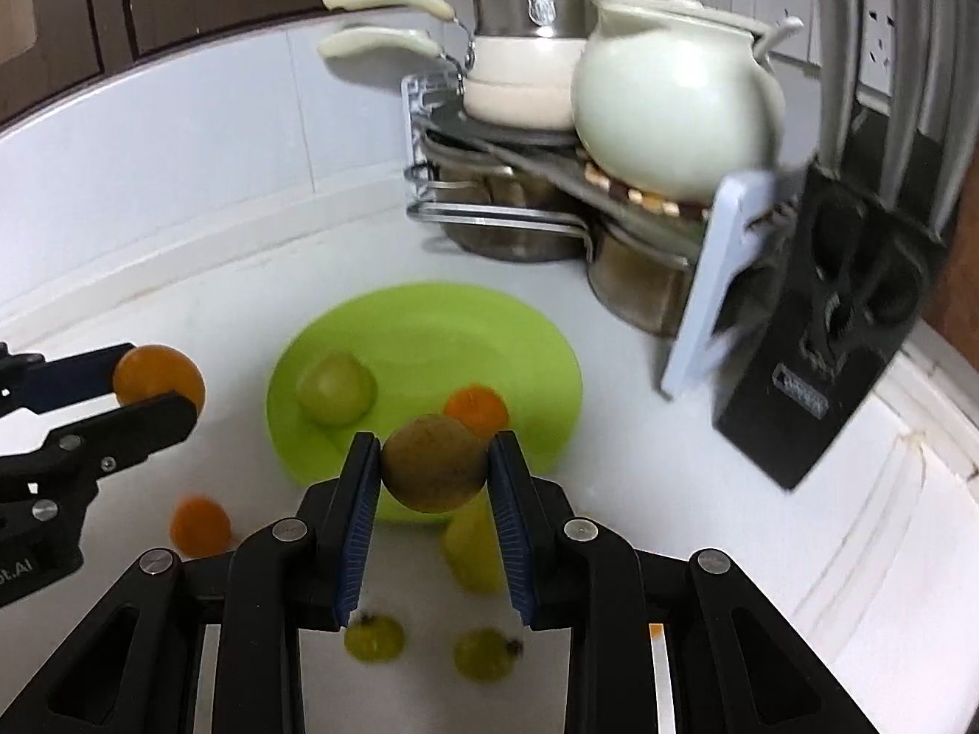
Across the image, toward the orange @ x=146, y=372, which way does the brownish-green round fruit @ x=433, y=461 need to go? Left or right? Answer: left
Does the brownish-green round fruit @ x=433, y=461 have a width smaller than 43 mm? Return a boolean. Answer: true
